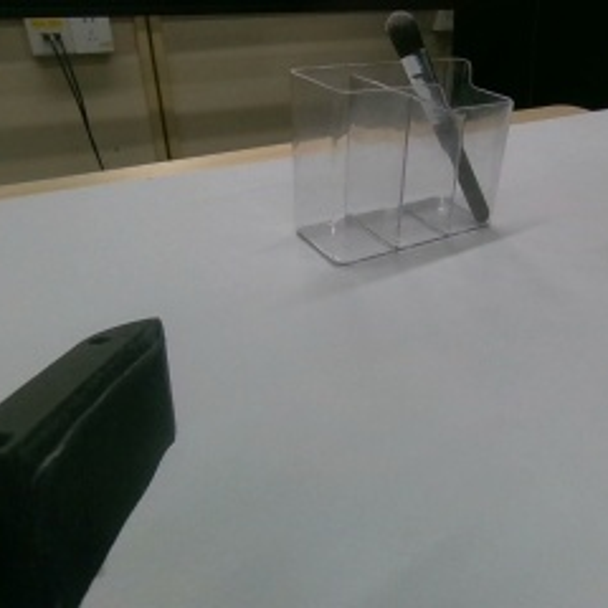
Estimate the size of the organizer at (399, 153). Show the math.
Real size ≈ 13.1 cm
Edge pixels: (296, 163), (501, 158)
Apparent size = √((501 − 296)² + (163 − 158)²) = 205 px
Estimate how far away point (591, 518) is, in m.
0.191
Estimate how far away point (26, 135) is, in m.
1.262
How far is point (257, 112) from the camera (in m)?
1.580
